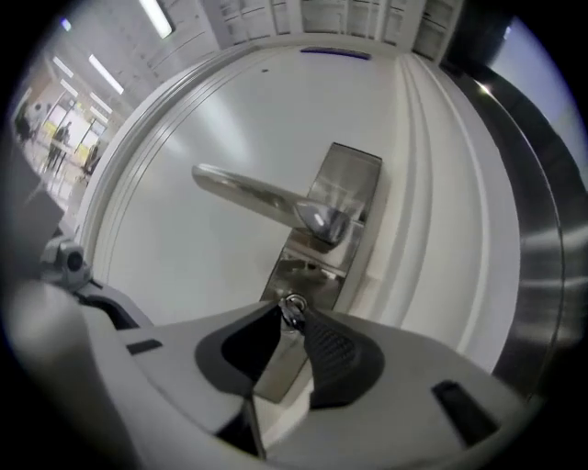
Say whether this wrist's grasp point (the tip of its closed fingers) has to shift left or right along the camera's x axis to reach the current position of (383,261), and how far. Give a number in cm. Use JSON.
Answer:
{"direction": "right", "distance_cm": 8.6}

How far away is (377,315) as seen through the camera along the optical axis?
92 millimetres

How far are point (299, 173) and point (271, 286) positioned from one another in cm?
13.4

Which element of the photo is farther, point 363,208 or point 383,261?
point 363,208

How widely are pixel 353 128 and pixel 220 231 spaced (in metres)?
0.244

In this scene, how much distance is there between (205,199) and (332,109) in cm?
25.8

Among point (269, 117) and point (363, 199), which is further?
point (269, 117)

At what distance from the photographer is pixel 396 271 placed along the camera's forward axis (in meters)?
0.097

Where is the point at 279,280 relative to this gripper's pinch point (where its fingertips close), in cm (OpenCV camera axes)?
(-0.5, -0.7, 2.2)

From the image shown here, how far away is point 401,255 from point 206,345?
14.3cm

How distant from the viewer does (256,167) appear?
0.177 meters

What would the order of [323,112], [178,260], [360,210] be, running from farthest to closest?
[323,112] > [178,260] > [360,210]

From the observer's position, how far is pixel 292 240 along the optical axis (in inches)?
5.29

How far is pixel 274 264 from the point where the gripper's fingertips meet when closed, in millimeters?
43

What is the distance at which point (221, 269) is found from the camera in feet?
0.496

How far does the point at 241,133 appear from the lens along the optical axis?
20.3 centimetres

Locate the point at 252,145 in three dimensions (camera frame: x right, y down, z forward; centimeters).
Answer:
(-6.2, -13.5, 19.0)

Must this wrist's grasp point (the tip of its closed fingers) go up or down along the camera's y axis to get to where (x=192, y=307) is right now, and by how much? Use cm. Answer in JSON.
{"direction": "down", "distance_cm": 4.6}

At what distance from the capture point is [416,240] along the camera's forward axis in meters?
0.098

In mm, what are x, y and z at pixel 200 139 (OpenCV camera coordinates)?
(-187, -189, 221)

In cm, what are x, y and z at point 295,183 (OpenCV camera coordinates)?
(0.4, -6.0, 16.3)

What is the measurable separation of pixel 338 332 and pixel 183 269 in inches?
7.87

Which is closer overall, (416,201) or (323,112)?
(416,201)

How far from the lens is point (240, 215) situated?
0.537 ft

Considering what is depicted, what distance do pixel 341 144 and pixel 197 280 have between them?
0.263 m

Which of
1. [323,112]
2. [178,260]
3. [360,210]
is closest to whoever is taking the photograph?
[360,210]

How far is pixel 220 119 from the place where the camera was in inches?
9.01
